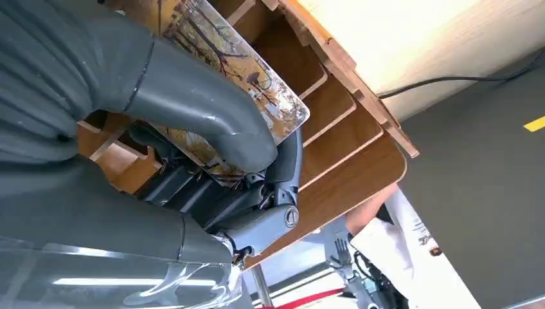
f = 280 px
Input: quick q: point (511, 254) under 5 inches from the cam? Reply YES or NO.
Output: NO.
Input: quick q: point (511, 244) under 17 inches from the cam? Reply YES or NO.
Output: YES.
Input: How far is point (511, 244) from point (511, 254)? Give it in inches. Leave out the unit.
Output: 0.4
